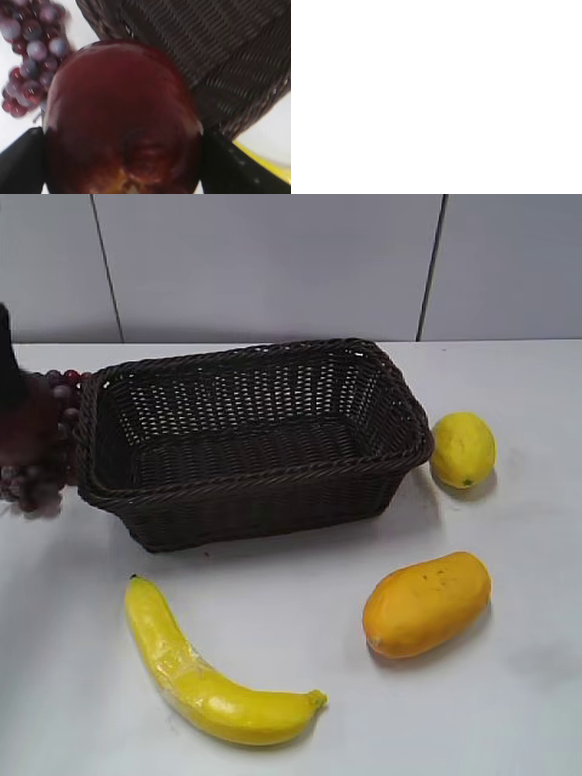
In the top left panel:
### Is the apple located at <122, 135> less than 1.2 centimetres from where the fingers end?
No.

